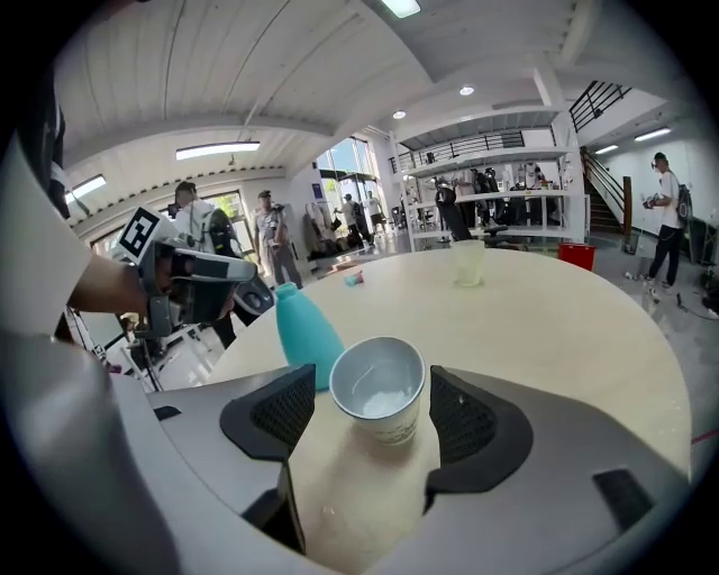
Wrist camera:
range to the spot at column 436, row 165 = 5.1 feet
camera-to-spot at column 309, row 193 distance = 14.3 feet
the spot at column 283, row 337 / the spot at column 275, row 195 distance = 15.5 feet
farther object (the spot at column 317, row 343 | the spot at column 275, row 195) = the spot at column 275, row 195
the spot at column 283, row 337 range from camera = 0.6 feet
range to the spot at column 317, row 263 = 15.0 feet
